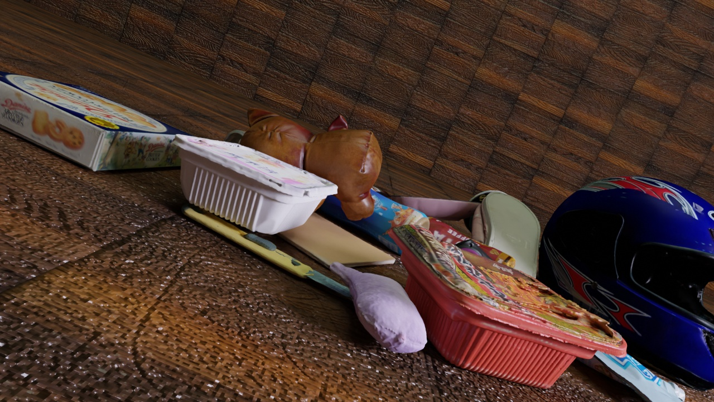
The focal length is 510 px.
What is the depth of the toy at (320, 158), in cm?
67.3
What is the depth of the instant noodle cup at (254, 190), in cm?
53.5
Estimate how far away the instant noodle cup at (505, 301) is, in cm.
46.3
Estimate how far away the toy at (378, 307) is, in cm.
40.6
